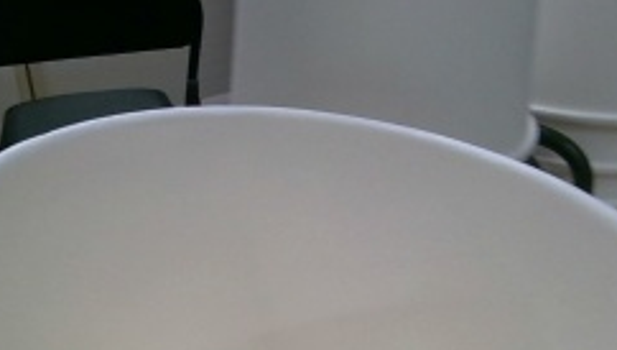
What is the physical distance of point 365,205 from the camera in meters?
0.10

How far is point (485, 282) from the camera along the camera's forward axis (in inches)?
3.73

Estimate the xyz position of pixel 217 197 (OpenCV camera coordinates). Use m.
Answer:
(-0.016, 0.004, 0.094)

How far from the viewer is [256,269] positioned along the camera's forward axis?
3.83 inches

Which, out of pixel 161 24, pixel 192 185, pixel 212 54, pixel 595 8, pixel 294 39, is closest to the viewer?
pixel 192 185

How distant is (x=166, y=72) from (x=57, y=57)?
2.470 feet

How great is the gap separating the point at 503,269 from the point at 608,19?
137 millimetres

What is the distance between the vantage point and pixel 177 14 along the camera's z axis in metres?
0.97

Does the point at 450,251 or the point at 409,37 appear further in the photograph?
the point at 409,37

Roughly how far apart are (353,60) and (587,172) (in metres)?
0.11

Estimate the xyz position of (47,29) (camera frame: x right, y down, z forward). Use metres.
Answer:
(-0.447, -0.251, 0.899)

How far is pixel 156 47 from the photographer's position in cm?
101.3

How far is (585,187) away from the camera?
0.20 metres

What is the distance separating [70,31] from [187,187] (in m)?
0.95

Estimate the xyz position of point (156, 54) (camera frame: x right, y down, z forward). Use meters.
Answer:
(-0.464, -0.365, 1.649)

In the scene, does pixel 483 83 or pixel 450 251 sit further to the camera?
pixel 483 83

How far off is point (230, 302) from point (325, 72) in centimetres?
5.4

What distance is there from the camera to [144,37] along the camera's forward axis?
0.98 metres

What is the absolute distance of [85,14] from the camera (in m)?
0.90

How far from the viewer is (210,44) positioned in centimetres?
175.8

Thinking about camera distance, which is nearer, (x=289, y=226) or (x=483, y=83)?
(x=289, y=226)

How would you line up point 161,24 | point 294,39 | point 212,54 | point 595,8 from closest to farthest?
1. point 294,39
2. point 595,8
3. point 161,24
4. point 212,54

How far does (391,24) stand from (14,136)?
44.74 inches
